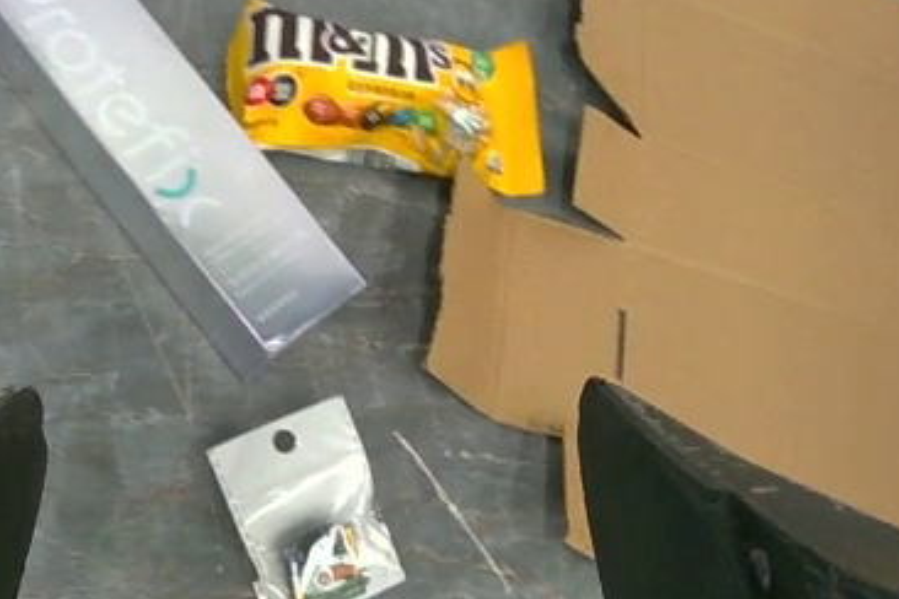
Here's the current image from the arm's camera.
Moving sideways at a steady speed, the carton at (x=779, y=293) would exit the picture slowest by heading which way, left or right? Left
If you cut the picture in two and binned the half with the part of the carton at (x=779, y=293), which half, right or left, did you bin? Right
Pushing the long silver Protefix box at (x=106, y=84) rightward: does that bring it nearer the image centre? Yes
